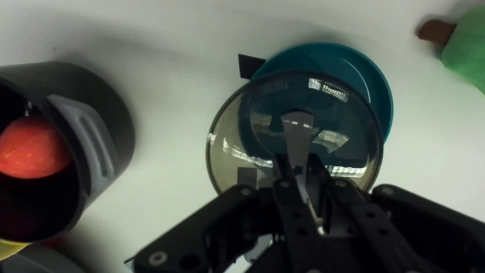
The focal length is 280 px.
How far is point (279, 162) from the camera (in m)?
0.155
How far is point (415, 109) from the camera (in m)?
0.222
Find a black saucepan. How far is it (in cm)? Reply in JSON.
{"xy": [106, 91], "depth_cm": 22.2}
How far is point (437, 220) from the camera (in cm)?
10.1
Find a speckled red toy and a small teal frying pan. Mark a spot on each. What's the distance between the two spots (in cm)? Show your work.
Speckled red toy: pixel (34, 148), depth ≈ 20.3 cm
Small teal frying pan: pixel (322, 57), depth ≈ 20.2 cm
Gap in the image plane ≈ 22.0 cm
Depth gap = 20.3 − 20.2 = 0.1 cm
Distance = √(gap in the image plane² + depth gap²) = √(22.0² + 0.1²) = 22.0 cm
